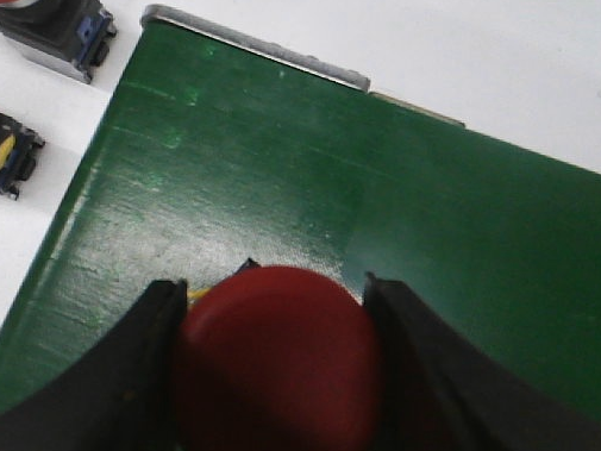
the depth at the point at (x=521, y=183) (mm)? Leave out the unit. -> 183
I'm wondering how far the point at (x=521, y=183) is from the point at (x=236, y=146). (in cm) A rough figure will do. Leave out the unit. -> 9
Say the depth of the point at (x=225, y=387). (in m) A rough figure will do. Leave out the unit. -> 0.10
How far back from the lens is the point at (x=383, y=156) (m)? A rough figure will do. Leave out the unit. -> 0.18
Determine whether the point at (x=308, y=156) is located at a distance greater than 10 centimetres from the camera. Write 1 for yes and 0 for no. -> 1
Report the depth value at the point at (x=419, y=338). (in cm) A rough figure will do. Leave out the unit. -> 10
